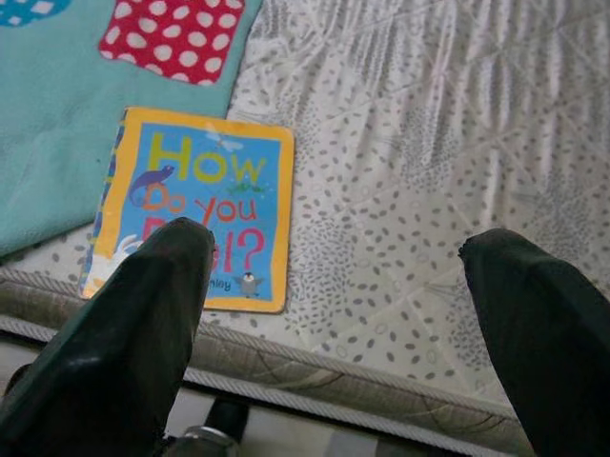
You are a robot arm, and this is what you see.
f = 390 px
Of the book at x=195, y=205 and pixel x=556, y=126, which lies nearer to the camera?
book at x=195, y=205
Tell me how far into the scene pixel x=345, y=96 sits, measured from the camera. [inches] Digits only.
17.1
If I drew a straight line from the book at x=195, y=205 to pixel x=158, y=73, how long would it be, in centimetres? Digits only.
15.9
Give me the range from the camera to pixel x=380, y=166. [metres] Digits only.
0.410
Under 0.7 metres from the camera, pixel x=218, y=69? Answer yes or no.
Yes
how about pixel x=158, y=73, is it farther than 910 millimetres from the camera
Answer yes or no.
No
